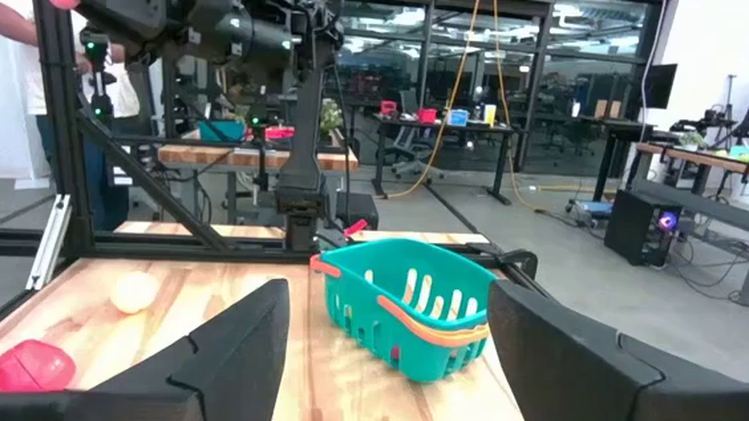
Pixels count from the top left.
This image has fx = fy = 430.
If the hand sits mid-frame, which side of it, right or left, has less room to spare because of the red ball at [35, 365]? left
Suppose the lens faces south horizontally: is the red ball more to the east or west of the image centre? east
